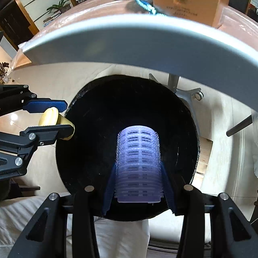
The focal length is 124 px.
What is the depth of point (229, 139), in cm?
79.3
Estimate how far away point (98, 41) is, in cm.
6.3
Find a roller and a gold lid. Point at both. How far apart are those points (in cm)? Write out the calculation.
Roller: at (138, 160), depth ≈ 10.3 cm
Gold lid: at (48, 118), depth ≈ 10.3 cm
Difference across the image ≈ 10.2 cm
Depth difference = 10.3 − 10.3 = 0.0 cm
Straight-line distance = √(difference across the image² + depth difference²) = √(10.2² + 0.0²) = 10.2 cm
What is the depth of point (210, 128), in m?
0.826
